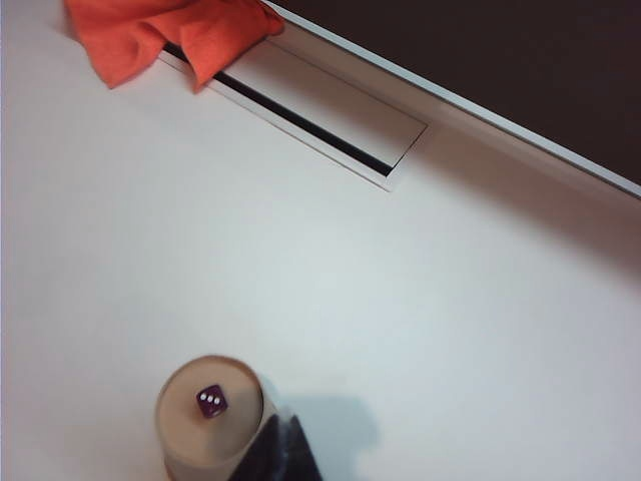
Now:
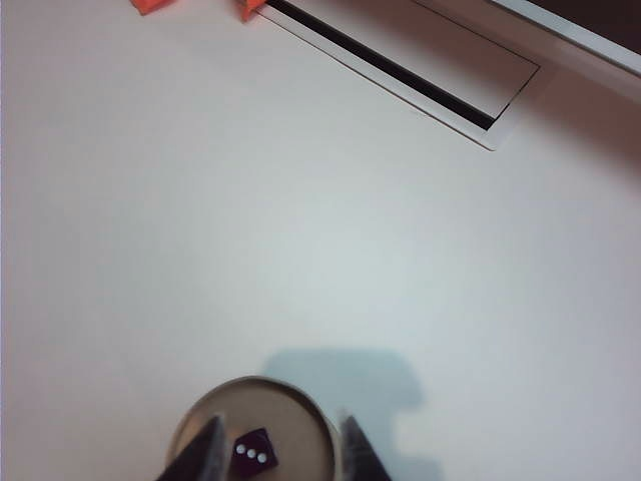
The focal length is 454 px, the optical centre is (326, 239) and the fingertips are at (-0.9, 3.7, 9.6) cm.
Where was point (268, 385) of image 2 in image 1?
[222, 360]
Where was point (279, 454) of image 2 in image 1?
[228, 400]
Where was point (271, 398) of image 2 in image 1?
[224, 367]
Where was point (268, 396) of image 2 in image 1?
[222, 366]
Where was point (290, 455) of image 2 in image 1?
[236, 402]
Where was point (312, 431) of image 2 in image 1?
[250, 386]
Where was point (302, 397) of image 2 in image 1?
[244, 367]
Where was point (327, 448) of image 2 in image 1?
[259, 398]
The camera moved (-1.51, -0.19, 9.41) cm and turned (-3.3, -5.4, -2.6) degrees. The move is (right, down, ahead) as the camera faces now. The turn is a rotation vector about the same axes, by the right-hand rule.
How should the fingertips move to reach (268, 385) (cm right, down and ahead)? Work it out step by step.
Match in image 1: (222, 360)
Lens distortion: small
Corrected for the turn = (222, 360) rotated by (3.3, 5.4, 2.6) degrees = (263, 327)
Shift in y = 327 − 385 = -58 px
Pixels from centre = 327 − 239 = 88 px
Depth = (focal length × move down − pixels from centre × move ahead) ÷ shift = (454 × (-0.19) − 88 × 9.41) ÷ (-58) = (-86.26 − 828.08) ÷ (-58) = -914.34 ÷ (-58) = 15.8 cm
Right of the camera = (x − centre x) × depth ÷ focal length = (268 − 326) × 15.8 ÷ 454 = -2.0 cm
Down from the camera = (y − centre y) × depth ÷ focal length = (385 − 239) × 15.8 ÷ 454 = 5.1 cm
From the fingertips = (right, down, depth) − fingertips = (-2.0, 5.1, 15.8) − (-0.9, 3.7, 9.6) = (-1.1, 1.4, 6.2) cm
Would closing now pinch that exact spot? no
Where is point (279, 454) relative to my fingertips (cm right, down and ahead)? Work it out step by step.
Match in image 1: (228, 400)
Lens distortion: small
Corrected for the turn = (228, 400) rotated by (3.3, 5.4, 2.6) degrees = (267, 365)
Shift in y = 365 − 454 = -89 px
Pixels from centre = 365 − 239 = 126 px
Depth = (focal length × move down − pixels from centre × move ahead) ÷ shift = (454 × (-0.19) − 126 × 9.41) ÷ (-89) = (-86.26 − 1185.66) ÷ (-89) = -1271.92 ÷ (-89) = 14.3 cm
Right of the camera = (x − centre x) × depth ÷ focal length = (279 − 326) × 14.3 ÷ 454 = -1.5 cm
Down from the camera = (y − centre y) × depth ÷ focal length = (454 − 239) × 14.3 ÷ 454 = 6.8 cm
From the fingertips = (right, down, depth) − fingertips = (-1.5, 6.8, 14.3) − (-0.9, 3.7, 9.6) = (-0.6, 3.1, 4.7) cm
Would closing now pinch that exact spot? no
